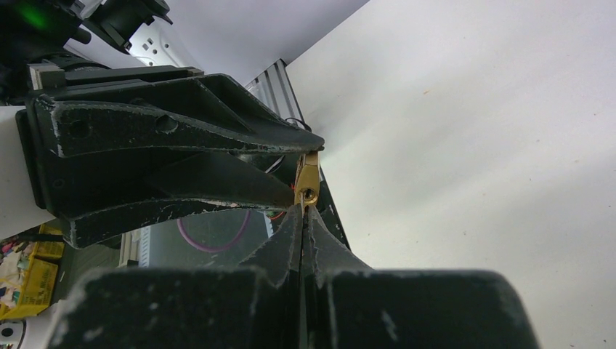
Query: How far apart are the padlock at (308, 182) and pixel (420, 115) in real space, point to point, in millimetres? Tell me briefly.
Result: The distance separating the padlock at (308, 182) and pixel (420, 115) is roughly 361 millimetres.
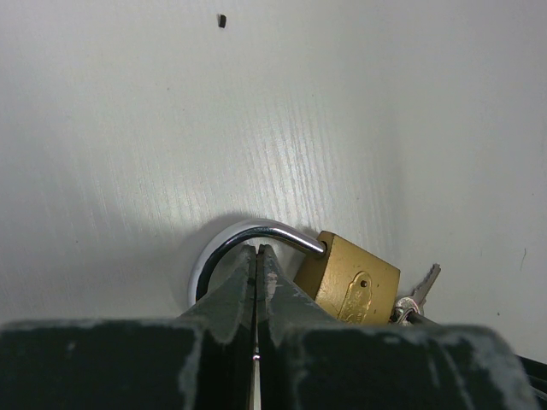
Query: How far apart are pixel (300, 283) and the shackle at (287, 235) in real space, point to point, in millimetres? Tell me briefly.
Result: The distance separating pixel (300, 283) and the shackle at (287, 235) is roughly 23 millimetres.
